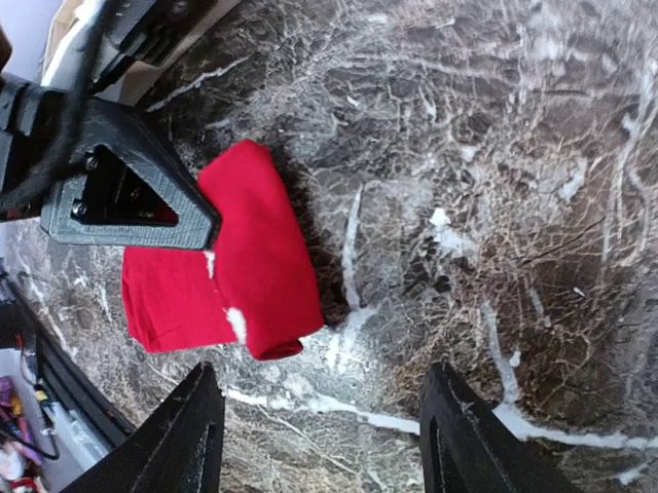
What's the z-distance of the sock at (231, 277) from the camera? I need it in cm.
12.3 cm, roughly.
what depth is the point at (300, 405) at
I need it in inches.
Looks like 5.5 in.
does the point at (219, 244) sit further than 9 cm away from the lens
Yes
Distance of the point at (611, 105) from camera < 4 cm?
No
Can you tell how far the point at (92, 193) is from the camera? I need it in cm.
About 13.1 cm from the camera.
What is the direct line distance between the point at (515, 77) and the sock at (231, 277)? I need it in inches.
About 4.9 in apart.
